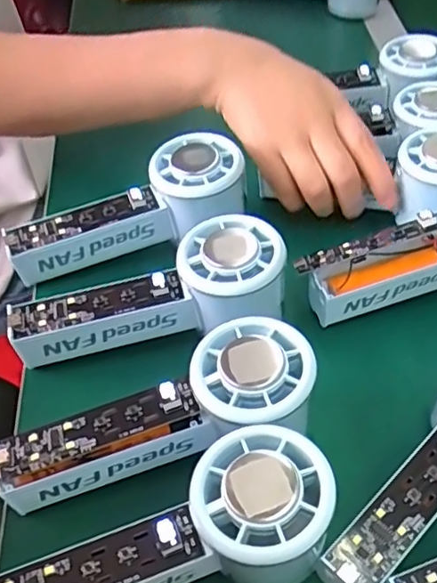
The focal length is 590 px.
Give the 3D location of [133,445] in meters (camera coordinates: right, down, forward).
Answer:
(-0.038, 0.070, 0.266)

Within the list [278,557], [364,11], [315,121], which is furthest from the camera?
[364,11]

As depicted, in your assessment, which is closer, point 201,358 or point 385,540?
point 385,540

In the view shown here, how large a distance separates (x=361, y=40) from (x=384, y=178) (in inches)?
15.81

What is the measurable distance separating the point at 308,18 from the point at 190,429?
59.4 cm

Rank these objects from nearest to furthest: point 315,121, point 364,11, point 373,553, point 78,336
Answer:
point 373,553 < point 78,336 < point 315,121 < point 364,11

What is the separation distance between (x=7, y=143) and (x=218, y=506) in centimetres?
47.1

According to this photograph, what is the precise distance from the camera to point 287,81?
38.5 cm

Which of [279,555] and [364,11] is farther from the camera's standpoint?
[364,11]

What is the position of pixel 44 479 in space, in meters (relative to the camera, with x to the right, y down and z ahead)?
(-0.077, 0.084, 0.262)

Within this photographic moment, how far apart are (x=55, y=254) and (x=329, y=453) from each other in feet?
0.660

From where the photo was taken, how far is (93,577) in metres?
0.227

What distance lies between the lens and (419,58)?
0.477 meters

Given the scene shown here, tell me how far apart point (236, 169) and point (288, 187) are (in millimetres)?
54

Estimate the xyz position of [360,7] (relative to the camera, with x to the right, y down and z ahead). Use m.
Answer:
(0.151, -0.297, 0.649)

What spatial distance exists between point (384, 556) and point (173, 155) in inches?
10.29

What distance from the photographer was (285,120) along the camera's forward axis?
39.5 cm

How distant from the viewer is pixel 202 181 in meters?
0.364

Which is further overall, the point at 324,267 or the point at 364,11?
the point at 364,11

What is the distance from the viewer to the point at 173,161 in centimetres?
37.7

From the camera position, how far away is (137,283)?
1.102 feet

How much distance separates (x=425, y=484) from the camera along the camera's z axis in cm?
25.0

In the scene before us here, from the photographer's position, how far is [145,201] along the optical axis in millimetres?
380
